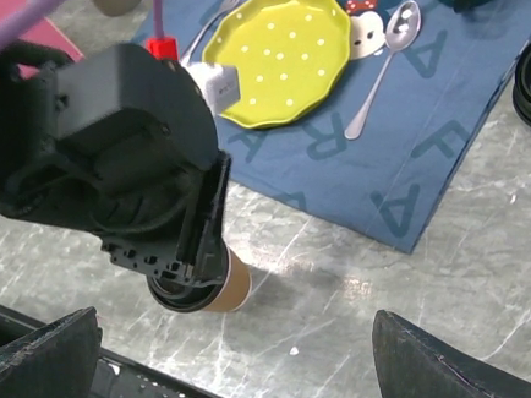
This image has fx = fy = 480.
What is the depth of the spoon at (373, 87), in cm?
53.7
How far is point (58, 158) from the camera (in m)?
0.217
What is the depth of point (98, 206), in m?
0.276
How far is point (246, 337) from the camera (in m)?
0.532
